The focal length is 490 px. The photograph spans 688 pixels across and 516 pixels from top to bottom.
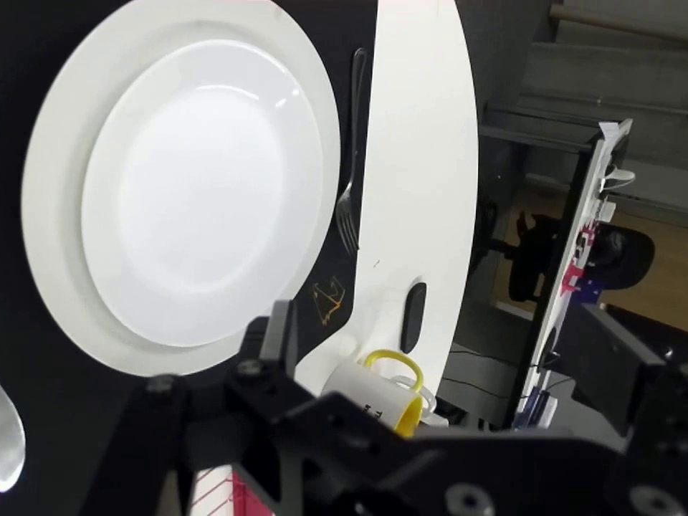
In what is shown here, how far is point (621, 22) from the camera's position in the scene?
306.0 cm

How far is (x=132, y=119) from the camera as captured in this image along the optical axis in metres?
0.252

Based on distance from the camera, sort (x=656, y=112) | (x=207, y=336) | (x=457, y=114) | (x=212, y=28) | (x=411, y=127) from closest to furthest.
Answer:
(x=212, y=28), (x=207, y=336), (x=411, y=127), (x=457, y=114), (x=656, y=112)

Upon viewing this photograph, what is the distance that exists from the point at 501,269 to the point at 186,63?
3.201 m

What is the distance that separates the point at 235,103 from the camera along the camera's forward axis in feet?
1.007

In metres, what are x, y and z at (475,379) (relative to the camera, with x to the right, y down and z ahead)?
(0.702, 0.649, 2.643)

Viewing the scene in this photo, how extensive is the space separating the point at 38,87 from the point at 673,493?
0.865 feet

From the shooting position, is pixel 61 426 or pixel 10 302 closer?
pixel 10 302

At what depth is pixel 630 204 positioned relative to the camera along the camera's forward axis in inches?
128.99

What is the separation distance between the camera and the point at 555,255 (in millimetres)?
2160

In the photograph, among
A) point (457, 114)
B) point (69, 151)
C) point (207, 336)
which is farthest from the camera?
point (457, 114)

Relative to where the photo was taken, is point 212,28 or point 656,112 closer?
point 212,28

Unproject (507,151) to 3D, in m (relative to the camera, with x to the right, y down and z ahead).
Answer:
(1.115, -0.726, 3.373)

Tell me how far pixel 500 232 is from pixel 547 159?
0.680 metres

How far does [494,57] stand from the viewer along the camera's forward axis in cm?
263.8

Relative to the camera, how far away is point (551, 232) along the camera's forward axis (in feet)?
9.513

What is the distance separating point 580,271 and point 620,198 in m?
1.228

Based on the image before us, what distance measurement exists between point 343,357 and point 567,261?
1847 millimetres

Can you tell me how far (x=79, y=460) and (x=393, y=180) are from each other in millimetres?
387

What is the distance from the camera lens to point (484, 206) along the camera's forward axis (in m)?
3.250

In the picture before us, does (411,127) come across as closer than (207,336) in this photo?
No

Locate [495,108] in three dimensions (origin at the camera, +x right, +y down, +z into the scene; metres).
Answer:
(0.878, -0.868, 2.868)

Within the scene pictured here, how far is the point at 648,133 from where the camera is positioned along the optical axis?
3.026 m
